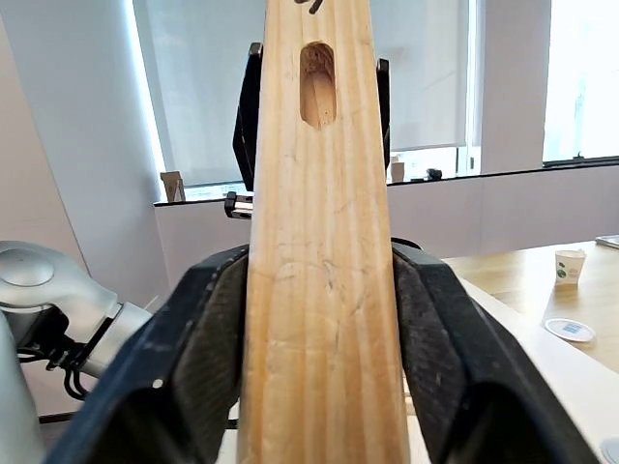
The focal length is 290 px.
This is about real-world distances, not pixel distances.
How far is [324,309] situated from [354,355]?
0.01 metres

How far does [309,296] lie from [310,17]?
0.10m

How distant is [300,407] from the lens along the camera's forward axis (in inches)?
2.69

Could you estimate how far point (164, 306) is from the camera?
6.1cm

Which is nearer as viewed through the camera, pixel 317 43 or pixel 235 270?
pixel 235 270

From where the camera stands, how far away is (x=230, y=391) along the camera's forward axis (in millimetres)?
70

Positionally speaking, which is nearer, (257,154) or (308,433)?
(308,433)

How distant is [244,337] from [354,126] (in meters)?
0.07

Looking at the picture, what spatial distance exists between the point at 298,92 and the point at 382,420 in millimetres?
98

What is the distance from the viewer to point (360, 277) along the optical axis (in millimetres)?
78

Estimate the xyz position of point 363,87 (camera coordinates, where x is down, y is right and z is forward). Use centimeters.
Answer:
(-5.1, 1.6, 9.8)

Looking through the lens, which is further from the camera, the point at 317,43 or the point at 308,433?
the point at 317,43

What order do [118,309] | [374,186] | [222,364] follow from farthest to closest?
[118,309] > [374,186] > [222,364]

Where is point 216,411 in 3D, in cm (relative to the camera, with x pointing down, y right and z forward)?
(3.7, -2.1, 6.3)

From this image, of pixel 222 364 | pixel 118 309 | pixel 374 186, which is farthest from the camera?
pixel 118 309

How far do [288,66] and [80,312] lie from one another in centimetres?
32.2

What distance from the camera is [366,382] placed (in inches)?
2.74

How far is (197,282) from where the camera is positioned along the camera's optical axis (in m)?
0.07

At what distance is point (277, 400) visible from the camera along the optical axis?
0.225 feet

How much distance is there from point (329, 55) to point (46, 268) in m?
0.33

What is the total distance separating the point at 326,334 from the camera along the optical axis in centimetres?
7.3

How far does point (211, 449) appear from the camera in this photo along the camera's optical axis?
0.06m

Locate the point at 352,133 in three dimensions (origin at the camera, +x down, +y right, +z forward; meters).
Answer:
(-0.034, 0.012, 0.093)
